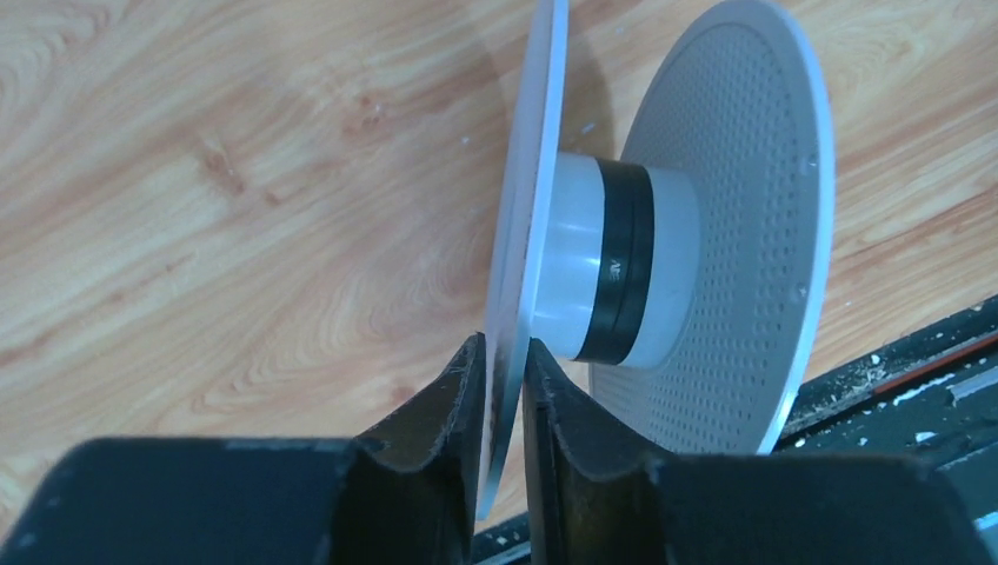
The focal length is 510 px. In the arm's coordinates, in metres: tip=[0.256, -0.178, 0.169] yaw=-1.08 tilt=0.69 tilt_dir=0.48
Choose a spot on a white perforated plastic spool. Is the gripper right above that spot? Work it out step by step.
White perforated plastic spool: at (732, 123)
Spot straight below the gripper: (503, 346)
Gap right in the picture ~ 0.070 m
Gap up in the picture ~ 0.068 m
Picture right, in the arm's axes = (cos(yaw), sin(yaw)) = (cos(-1.08), sin(-1.08)) = (0.471, -0.882)
Picture up, in the arm's axes = (-sin(yaw), cos(yaw)) = (0.882, 0.471)
Move = gap right * picture right + gap up * picture up = 0.070 * (0.471, -0.882) + 0.068 * (0.882, 0.471) = (0.093, -0.030) m
Target = tip + move = (0.256, -0.178) + (0.093, -0.030) = (0.349, -0.208) m
Length of the move = sqrt(0.093**2 + (-0.030)**2) = 0.098 m
Lined up (within 0.02 m)? 0.098 >= 0.02, so no
